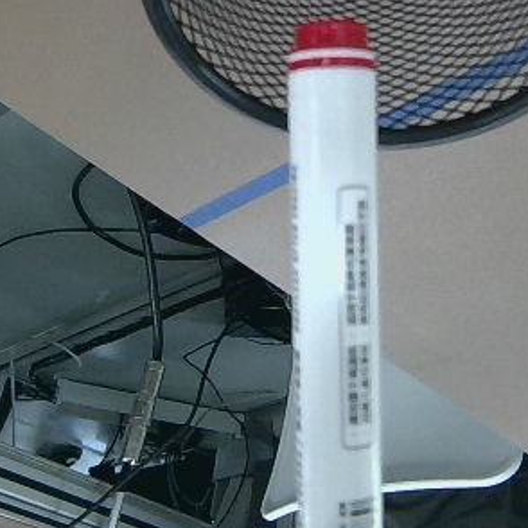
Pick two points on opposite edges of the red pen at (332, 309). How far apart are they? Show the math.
Real size ≈ 1.3 cm
Endpoints: (292, 310), (377, 309)
Size in pixels = √((377 − 292)² + (310 − 309)²) = 85 px
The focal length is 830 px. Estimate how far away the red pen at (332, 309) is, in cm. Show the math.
Depth = focal length × real size ÷ size in pixels = 830 × 1.3 ÷ 85 = 12.7 cm
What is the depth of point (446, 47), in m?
0.19
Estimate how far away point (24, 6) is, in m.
0.31
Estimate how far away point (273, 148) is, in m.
0.36
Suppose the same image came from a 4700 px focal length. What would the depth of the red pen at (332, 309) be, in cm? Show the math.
Depth = focal length × real size ÷ size in pixels = 4700 × 1.3 ÷ 85 = 71.9 cm
